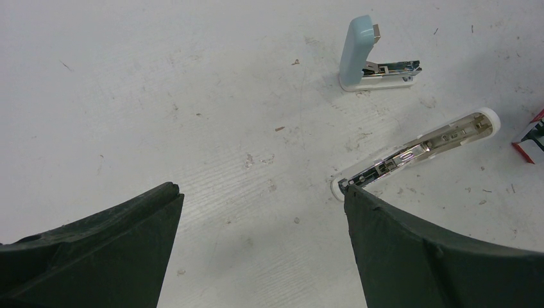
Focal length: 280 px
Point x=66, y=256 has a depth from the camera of 7 cm.
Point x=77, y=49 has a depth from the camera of 33 cm.
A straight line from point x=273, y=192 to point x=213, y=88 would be 14 cm long.
